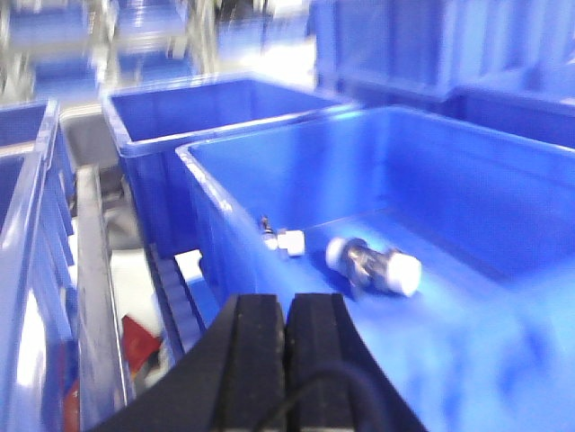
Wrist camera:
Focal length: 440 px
Query: Of the surface at [491, 397] and the silvery valve at pixel [374, 265], which has the smaller depth?
Result: The surface at [491, 397] is in front.
Query: Is the surface at [15, 259] out past 56cm from the camera?
Result: no
Query: Compute the depth of the surface at [441, 191] in camera coordinates.
Result: Somewhere near 56.5cm.
